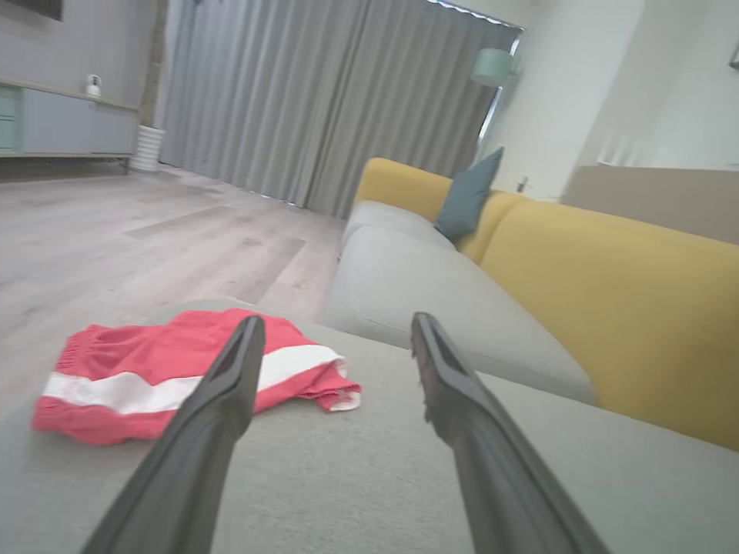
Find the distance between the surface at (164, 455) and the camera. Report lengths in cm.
Its depth is about 6.0 cm.
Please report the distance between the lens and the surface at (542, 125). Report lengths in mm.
I'd estimate 2436 mm.
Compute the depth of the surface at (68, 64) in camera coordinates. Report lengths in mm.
2293 mm or so.
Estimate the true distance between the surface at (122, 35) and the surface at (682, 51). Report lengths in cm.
Somewhere around 349.3 cm.
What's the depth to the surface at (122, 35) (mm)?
Depth: 2693 mm.
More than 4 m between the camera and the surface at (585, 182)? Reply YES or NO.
NO
